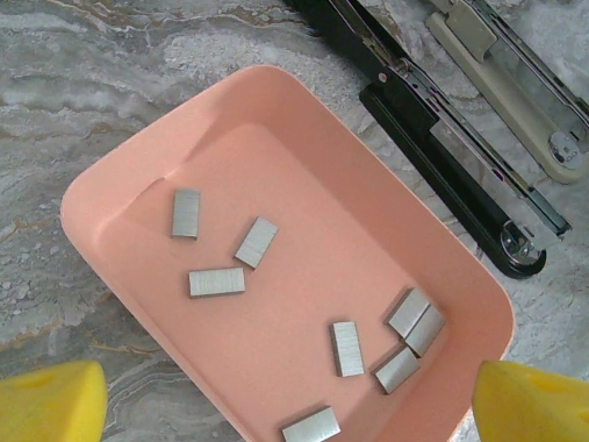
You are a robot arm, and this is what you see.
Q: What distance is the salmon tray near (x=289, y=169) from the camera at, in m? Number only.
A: 0.256
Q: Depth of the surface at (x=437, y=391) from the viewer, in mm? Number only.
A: 217
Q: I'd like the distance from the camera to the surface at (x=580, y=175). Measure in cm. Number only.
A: 31.3
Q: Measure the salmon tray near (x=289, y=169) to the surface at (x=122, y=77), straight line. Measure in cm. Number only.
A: 10.7
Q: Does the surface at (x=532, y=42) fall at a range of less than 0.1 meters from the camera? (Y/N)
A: N
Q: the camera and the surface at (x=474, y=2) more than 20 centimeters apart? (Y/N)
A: Y
